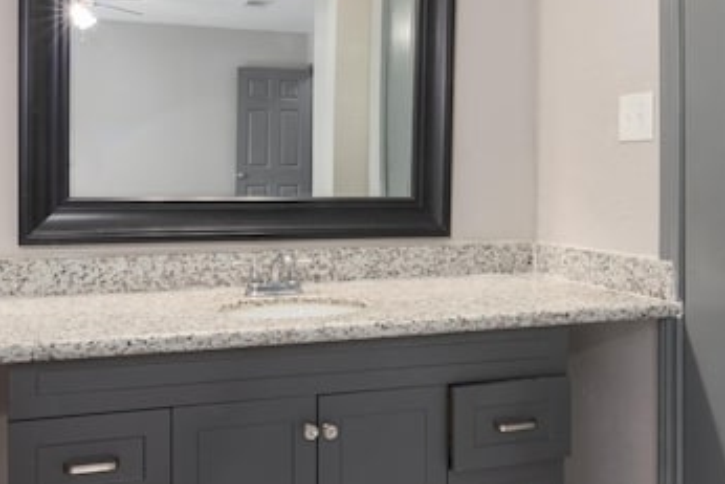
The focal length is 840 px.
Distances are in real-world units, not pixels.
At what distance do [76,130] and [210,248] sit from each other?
1.41ft

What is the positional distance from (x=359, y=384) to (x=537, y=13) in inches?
52.3

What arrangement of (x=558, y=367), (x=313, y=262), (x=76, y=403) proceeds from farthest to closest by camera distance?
1. (x=313, y=262)
2. (x=558, y=367)
3. (x=76, y=403)

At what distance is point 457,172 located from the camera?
2443mm

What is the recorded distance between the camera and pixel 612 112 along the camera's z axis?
82.7 inches

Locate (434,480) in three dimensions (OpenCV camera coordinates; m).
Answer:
(0.15, 0.51, 1.77)

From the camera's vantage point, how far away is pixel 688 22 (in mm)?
1830

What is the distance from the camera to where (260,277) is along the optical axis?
2.23 metres

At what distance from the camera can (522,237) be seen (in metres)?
2.50

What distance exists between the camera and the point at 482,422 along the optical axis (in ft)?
5.83

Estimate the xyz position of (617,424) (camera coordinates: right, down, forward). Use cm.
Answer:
(66, 47, 212)

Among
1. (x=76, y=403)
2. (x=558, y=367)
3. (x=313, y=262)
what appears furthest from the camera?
(x=313, y=262)

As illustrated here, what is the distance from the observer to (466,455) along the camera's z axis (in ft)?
5.79

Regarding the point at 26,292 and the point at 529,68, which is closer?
the point at 26,292

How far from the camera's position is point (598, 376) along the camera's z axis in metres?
2.22

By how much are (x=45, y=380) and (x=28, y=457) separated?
14 cm

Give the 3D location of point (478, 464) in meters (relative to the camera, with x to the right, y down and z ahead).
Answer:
(0.25, 0.47, 1.78)

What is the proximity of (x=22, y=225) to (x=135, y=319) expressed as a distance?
1.71ft

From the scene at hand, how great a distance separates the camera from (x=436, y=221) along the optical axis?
240cm

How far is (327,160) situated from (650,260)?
2.89 feet

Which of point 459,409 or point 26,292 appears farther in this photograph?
point 26,292

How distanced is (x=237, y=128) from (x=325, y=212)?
0.32 m

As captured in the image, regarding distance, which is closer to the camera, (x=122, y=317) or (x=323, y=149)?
(x=122, y=317)
